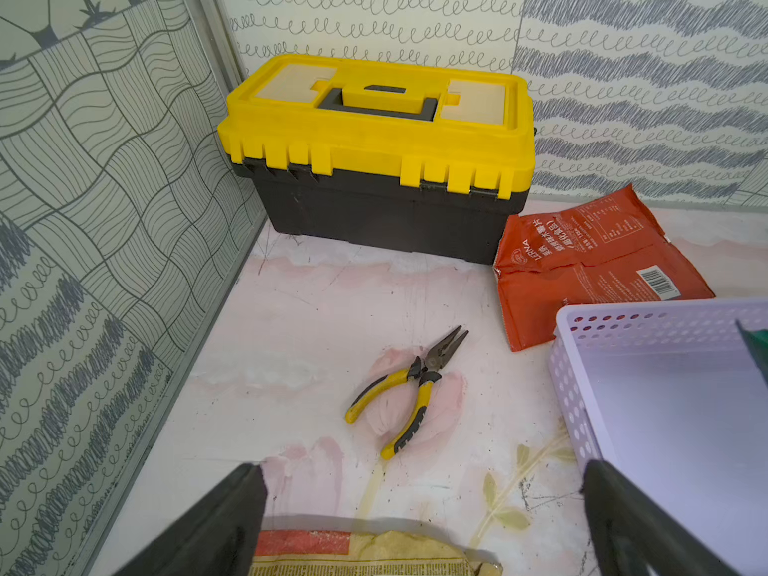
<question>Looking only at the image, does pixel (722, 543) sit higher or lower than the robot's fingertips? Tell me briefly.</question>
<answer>Pixel (722, 543) is lower in the image.</answer>
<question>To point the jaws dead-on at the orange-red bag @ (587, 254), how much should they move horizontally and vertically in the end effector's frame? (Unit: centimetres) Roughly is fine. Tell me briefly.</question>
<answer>You'd move 23 cm right and 8 cm down.</answer>
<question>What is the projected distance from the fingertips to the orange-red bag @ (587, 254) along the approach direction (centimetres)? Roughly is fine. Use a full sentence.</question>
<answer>The forward distance from the fingertips along the tool axis to the orange-red bag @ (587, 254) is 38 cm.</answer>
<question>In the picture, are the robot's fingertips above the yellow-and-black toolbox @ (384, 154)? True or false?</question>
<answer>False.</answer>
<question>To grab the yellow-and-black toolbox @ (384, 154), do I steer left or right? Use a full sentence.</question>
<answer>In the photo, the yellow-and-black toolbox @ (384, 154) is found to the left of the gripper.</answer>
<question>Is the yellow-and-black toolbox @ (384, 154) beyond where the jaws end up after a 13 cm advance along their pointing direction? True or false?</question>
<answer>true</answer>
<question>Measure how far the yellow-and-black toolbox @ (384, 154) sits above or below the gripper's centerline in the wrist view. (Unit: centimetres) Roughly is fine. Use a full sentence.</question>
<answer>In the end effector frame, the vertical misalignment between the approach axis and the yellow-and-black toolbox @ (384, 154) is 5 cm up.</answer>
